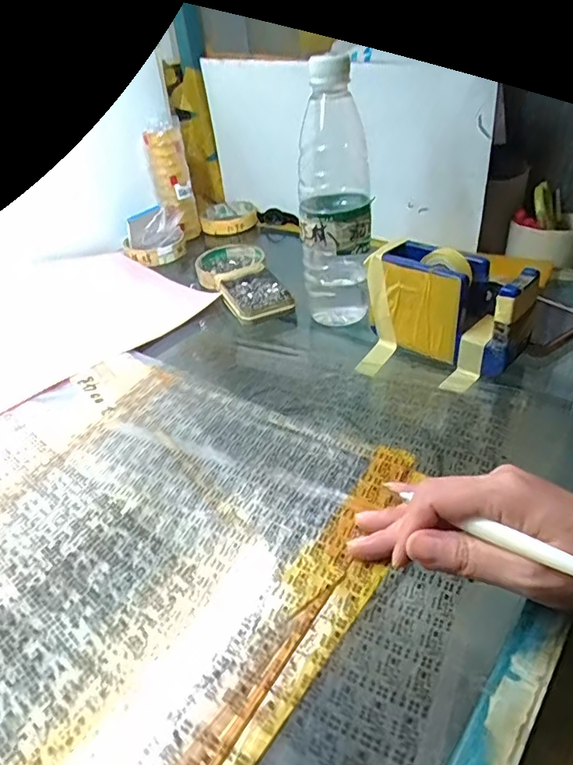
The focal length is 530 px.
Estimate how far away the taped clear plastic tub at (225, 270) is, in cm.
64.3
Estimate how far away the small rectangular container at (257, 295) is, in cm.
57.5
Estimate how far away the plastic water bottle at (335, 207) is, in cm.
48.2
